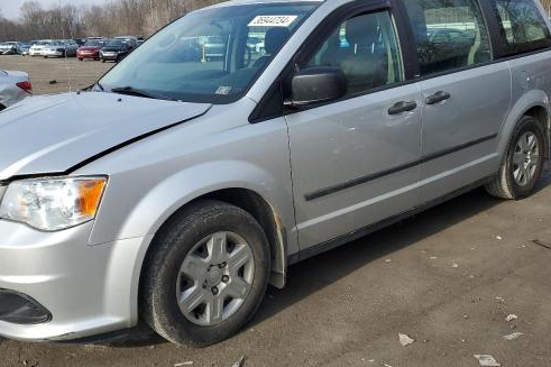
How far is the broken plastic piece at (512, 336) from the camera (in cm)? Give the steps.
Opposite edges: (504, 339), (522, 332)
True size ≈ 10.3 cm
Size in pixels = √((522 − 504)² + (339 − 332)²) = 19 px
Focal length ≈ 610 px
Distance = focal length × true size / size in pixels = 610 × 10.3 / 19 = 330.7 cm
